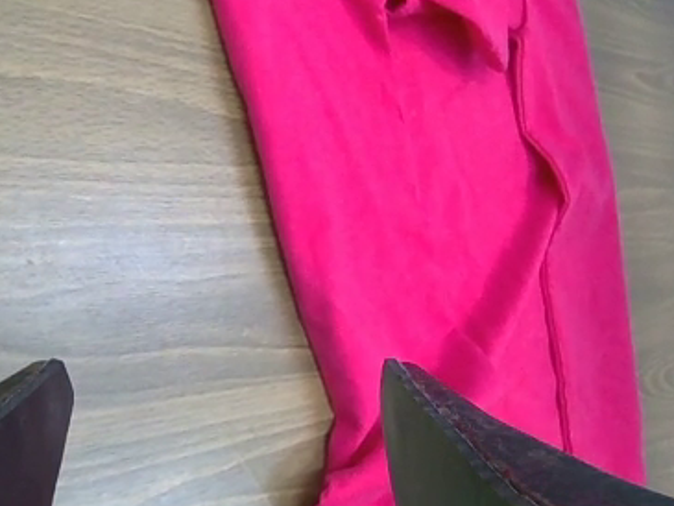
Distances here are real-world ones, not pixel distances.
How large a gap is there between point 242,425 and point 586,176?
284 mm

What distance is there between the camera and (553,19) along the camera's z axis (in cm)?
44.8

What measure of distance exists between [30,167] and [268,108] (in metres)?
0.099

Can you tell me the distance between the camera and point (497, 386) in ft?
1.220

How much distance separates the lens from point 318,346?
0.298 m

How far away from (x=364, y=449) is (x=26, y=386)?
0.662ft

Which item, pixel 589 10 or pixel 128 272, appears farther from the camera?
pixel 589 10

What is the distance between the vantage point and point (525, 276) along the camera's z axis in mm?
394

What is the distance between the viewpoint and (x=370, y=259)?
0.317 meters

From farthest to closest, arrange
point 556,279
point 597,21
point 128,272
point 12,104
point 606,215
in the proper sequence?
point 597,21, point 606,215, point 556,279, point 128,272, point 12,104

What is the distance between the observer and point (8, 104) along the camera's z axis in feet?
0.737

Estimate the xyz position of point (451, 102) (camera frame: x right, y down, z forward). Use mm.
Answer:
(56, -74, 372)

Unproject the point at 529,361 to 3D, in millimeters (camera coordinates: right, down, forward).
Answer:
(103, 59, 403)

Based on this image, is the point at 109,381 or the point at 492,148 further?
the point at 492,148

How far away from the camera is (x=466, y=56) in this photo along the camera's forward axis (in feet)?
1.251

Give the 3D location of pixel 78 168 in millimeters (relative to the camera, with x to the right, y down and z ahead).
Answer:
(-88, -29, 239)

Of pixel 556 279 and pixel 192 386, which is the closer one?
pixel 192 386

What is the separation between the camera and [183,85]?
27.2 cm

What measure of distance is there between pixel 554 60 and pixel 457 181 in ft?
0.419

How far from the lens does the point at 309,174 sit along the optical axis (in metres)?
0.300

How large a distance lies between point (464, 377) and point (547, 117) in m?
0.168

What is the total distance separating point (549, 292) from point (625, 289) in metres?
0.084

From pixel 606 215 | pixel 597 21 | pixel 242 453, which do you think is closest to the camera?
pixel 242 453
